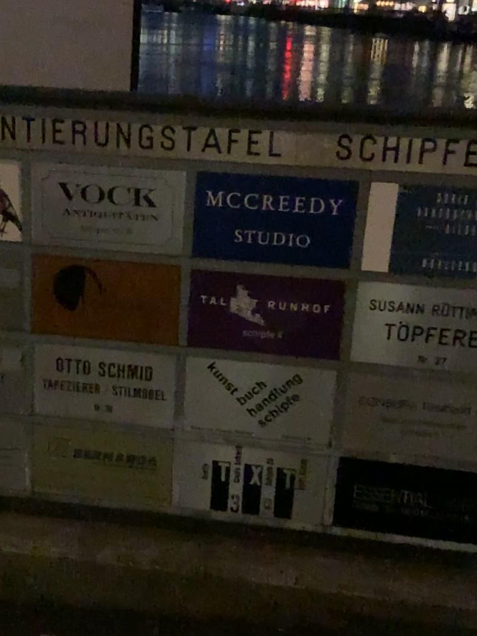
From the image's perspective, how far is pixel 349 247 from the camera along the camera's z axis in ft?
6.45

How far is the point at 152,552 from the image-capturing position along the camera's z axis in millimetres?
2176

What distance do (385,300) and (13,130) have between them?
33.6 inches

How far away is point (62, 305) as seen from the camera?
2.07 m

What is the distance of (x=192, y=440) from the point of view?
2139 mm

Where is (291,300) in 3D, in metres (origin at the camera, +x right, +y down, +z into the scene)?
(0.11, -0.04, 2.01)

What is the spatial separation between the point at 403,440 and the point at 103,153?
2.93 feet

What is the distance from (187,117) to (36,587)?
1.13 metres

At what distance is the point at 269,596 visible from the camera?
7.02ft

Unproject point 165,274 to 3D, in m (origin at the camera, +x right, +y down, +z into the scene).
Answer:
(-0.16, -0.09, 2.02)

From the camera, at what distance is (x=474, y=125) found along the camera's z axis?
188 centimetres

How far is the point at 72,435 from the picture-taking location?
2164 millimetres

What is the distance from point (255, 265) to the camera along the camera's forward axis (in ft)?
6.55

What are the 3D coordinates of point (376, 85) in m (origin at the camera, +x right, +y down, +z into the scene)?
(0.27, -0.46, 1.90)

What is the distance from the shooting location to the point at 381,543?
7.18ft
